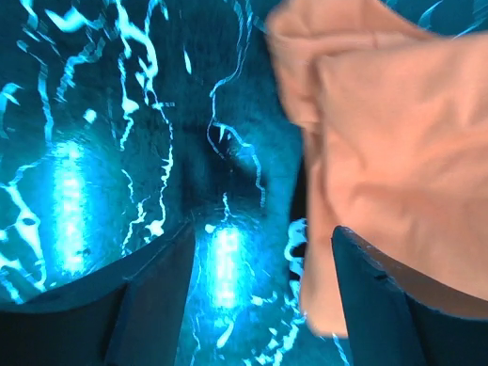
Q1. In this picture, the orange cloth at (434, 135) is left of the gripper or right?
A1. Right.

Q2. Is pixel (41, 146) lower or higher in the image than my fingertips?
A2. Higher.

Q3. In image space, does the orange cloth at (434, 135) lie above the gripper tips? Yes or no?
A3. Yes.

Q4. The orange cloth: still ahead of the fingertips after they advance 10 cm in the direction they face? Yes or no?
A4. No.

